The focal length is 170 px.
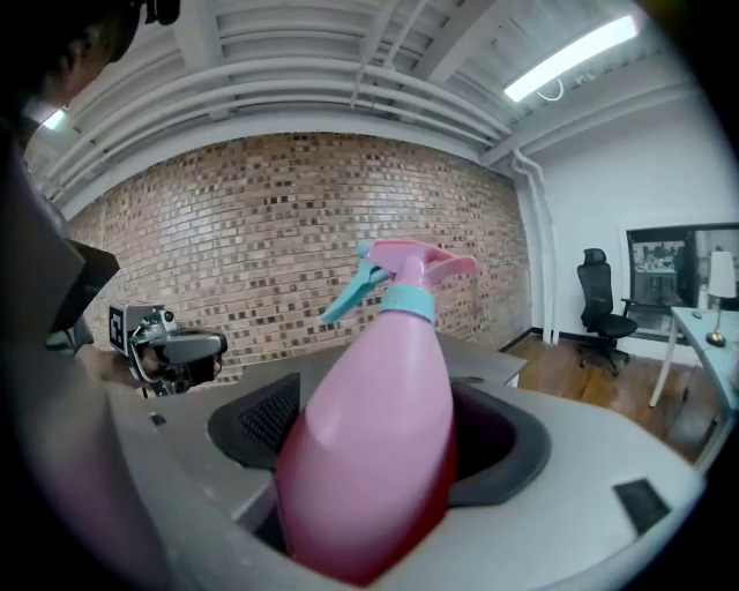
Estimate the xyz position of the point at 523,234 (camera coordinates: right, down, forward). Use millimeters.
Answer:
(2190, -775, 1968)

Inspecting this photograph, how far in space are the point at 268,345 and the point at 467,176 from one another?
2.435m

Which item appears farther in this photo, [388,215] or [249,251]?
[388,215]

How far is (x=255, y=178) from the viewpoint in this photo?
0.959 m

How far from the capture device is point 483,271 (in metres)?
1.637

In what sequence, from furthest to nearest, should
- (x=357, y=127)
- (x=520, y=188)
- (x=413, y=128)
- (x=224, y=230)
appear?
(x=520, y=188) > (x=413, y=128) > (x=357, y=127) > (x=224, y=230)

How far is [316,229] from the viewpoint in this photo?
1113mm

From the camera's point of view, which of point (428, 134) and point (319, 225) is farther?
point (428, 134)

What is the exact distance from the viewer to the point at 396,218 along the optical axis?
1.301 meters

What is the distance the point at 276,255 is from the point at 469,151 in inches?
92.96

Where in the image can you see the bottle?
[381,440]

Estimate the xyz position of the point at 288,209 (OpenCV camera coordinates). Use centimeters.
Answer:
(-55.4, -53.2, 104.6)

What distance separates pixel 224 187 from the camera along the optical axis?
2.919ft

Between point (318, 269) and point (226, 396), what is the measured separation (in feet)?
2.853

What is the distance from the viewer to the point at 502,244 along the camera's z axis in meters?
1.769

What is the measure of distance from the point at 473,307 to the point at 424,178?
132.7 cm

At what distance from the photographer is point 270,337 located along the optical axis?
103.2 centimetres

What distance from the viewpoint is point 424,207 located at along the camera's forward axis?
138.4 cm
